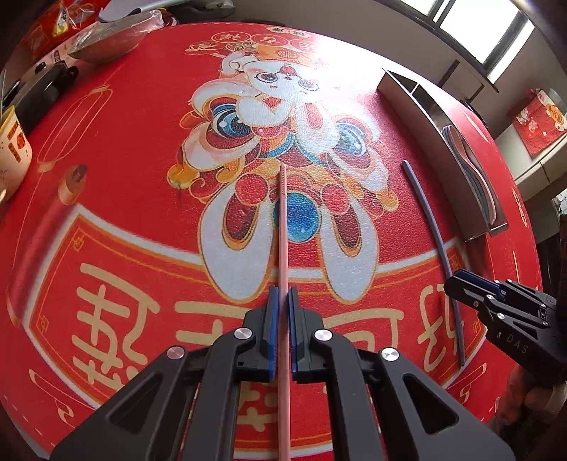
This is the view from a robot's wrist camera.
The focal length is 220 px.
Give me the depth of point column 408, row 188. Use cm. Answer in a sentence.
It's 19.0 cm away.
So is point column 329, row 67 further from the camera than 10 cm, would you say? Return a boolean.
true
Give me the range from the camera to point column 144, row 365. Use cm. Tell me briefly.
Depth: 9.7 cm.
So how far away from us is point column 281, row 101 in this picture, in cm? Answer in a sentence.
Point column 281, row 101 sits about 20.0 cm away.
From where this photo was taken, how far away is point column 310, row 57, in cm? Answer in a sentence.
That's 26.6 cm.
If I'm looking through this camera, how far away is point column 333, row 242, in cm? Tell me briefly.
15.0 cm from the camera.
For the log: distance between point column 144, row 365 and point column 436, row 155, in cm? Answer in a sentence.
The distance is about 34.1 cm.
Give the depth of point column 436, row 155 relative to the camera. Use cm. Answer in a sentence.
Its depth is about 20.3 cm.
